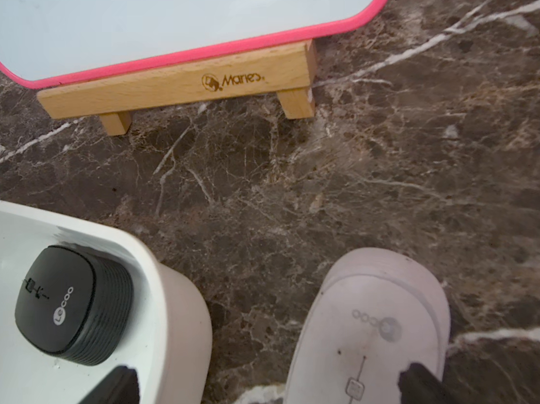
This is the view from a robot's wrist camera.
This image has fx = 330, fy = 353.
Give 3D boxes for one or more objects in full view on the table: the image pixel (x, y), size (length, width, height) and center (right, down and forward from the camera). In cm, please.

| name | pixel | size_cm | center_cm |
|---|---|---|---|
| wooden stand | [288, 70] | [18.6, 2.3, 6.1] | [-5.8, -6.0, 21.7] |

